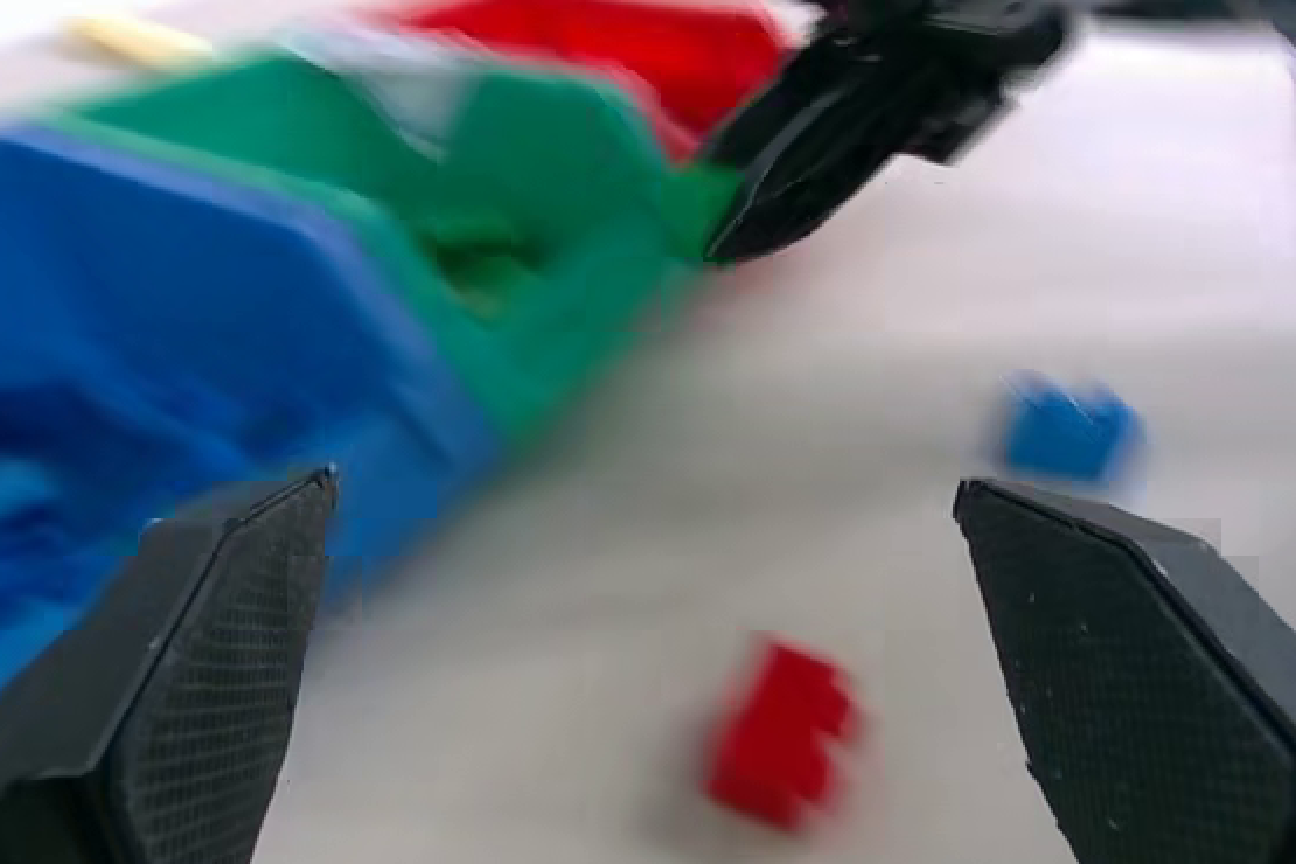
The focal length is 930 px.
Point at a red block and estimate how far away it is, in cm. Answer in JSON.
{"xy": [783, 729], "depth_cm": 18.1}
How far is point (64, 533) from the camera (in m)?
0.24
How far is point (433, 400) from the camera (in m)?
0.22
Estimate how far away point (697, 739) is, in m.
0.20
